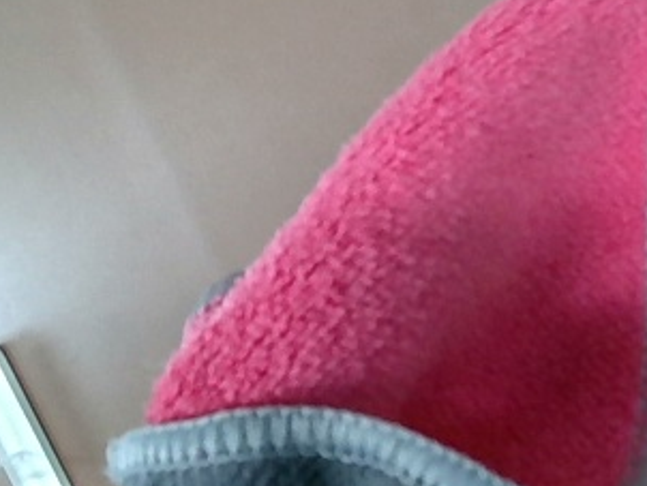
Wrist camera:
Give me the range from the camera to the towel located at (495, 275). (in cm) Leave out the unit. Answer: 11.8
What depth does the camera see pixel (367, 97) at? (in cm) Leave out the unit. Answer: 46.7
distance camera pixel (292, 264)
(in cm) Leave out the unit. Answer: 11.2
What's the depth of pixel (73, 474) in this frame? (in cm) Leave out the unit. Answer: 86.8
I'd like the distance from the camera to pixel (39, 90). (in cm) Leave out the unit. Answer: 66.0
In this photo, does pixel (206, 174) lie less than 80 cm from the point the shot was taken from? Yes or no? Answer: Yes.
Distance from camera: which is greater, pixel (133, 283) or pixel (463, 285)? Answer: pixel (133, 283)
